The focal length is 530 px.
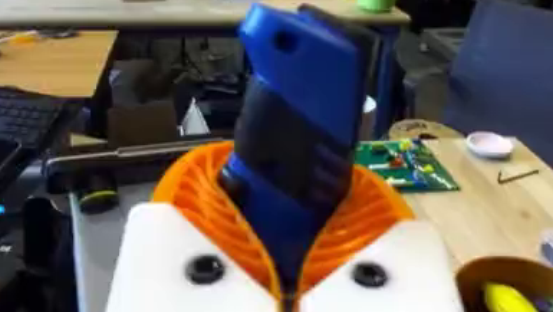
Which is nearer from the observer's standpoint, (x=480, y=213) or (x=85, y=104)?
(x=480, y=213)

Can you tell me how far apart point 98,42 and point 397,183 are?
38.16 inches

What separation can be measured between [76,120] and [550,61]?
1.212 meters

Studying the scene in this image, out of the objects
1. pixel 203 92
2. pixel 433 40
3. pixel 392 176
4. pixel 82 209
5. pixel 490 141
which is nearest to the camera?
pixel 82 209

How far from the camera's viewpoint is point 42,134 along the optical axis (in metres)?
0.891

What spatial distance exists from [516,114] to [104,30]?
3.997 ft

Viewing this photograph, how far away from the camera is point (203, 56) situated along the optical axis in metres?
2.508

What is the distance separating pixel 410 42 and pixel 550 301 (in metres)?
3.344

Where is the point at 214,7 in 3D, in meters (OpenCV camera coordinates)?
(-0.205, -0.492, 1.722)

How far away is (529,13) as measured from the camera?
57.03 inches

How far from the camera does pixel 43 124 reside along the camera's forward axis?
36.28 inches

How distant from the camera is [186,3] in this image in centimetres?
174.2

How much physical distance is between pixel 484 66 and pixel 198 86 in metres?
1.112

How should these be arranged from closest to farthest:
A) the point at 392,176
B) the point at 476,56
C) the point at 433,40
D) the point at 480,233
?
the point at 480,233
the point at 392,176
the point at 476,56
the point at 433,40

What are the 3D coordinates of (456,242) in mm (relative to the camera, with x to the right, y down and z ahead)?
(239, 115, 709)

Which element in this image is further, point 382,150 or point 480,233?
point 382,150

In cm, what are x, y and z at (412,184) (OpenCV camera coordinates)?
(21.1, 4.4, 82.0)

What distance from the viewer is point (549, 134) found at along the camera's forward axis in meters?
1.414

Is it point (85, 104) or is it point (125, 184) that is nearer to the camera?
point (125, 184)

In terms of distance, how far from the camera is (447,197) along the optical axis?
0.802 meters

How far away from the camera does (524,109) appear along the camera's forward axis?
144.8 centimetres

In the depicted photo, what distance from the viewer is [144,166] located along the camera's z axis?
27.3cm

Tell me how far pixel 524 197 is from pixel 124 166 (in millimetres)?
720
